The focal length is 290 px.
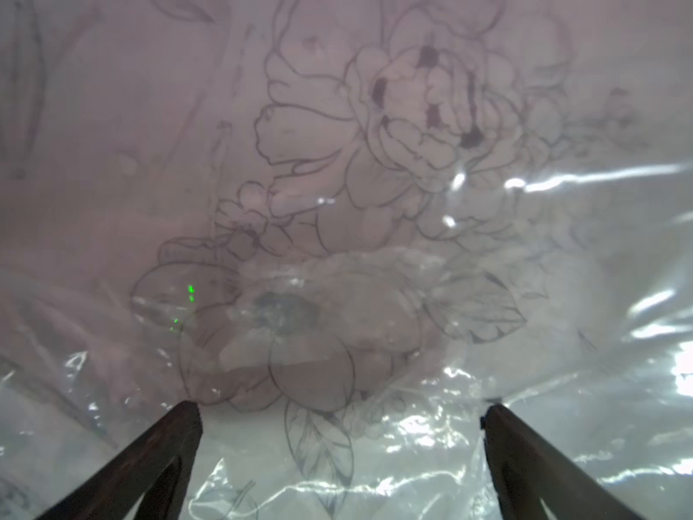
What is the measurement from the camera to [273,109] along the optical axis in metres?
0.090

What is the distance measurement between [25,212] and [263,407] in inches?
3.71

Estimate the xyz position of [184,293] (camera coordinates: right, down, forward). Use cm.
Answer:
(-5.4, 1.0, 9.6)

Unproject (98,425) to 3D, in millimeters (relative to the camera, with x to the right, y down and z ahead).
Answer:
(-85, 53, 99)

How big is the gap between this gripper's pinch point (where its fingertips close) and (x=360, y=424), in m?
0.021

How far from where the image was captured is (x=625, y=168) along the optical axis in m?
0.110

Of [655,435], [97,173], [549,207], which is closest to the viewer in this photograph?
[97,173]

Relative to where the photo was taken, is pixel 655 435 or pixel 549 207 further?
pixel 655 435

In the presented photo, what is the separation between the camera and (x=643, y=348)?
126 mm

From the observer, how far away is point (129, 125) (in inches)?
3.36

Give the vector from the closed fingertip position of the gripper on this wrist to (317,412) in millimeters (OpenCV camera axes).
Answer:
(-10, 5, 14)

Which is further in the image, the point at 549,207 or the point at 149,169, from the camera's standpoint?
the point at 549,207

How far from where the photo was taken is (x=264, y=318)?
0.101 m

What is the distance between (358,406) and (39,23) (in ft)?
0.487

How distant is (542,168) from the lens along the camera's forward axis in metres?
0.105

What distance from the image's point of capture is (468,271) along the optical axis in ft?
0.356

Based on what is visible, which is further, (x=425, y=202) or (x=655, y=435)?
(x=655, y=435)

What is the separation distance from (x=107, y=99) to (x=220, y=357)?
82 mm

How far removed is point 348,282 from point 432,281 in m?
0.031

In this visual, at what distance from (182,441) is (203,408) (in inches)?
0.69

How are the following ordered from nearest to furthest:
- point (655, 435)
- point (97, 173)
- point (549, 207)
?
1. point (97, 173)
2. point (549, 207)
3. point (655, 435)

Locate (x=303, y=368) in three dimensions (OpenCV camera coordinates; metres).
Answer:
(-0.016, 0.037, 0.106)

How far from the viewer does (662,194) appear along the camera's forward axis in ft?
0.374

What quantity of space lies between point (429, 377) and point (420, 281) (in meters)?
0.037

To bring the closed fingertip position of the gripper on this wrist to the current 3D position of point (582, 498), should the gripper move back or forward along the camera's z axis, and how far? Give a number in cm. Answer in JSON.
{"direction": "back", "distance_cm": 3.6}

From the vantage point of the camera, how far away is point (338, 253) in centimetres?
10.1

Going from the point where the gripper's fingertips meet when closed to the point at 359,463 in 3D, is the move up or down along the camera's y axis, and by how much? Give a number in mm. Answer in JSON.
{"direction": "down", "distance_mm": 26}
